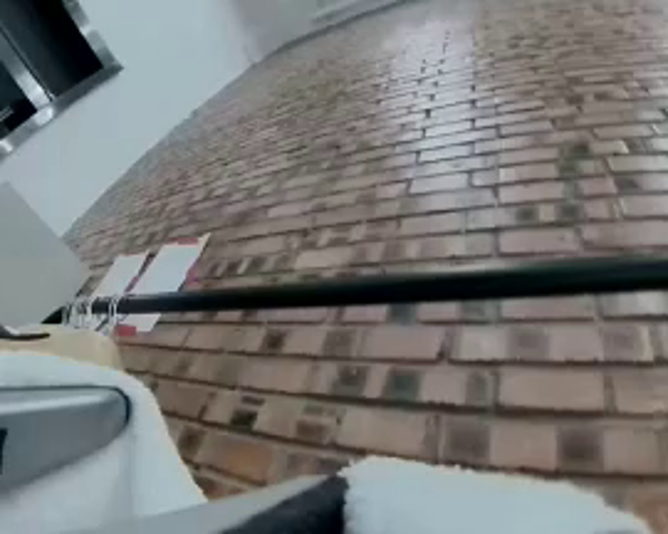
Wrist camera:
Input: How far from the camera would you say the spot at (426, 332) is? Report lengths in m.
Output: about 0.463 meters
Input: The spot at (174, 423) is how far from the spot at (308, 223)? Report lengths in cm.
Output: about 45.7 centimeters
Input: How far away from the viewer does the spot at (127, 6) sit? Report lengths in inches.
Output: about 88.2 inches
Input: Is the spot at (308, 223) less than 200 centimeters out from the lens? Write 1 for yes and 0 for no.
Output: 1
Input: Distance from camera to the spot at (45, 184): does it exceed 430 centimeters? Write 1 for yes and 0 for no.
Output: 0
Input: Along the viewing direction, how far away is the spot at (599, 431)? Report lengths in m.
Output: about 0.290 meters
